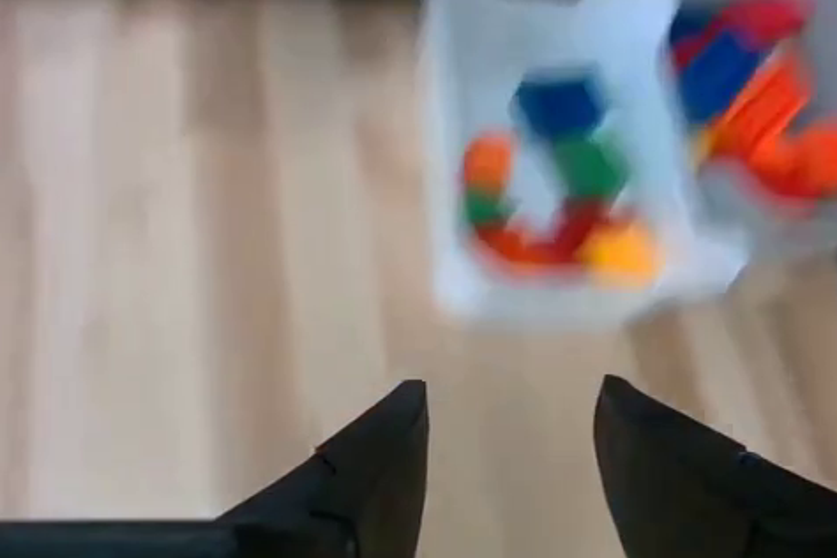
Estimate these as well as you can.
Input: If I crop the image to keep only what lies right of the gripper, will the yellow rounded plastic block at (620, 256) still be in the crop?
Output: yes
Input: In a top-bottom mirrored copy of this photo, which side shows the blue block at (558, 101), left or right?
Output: right
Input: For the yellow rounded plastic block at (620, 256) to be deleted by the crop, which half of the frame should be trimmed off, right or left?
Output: right
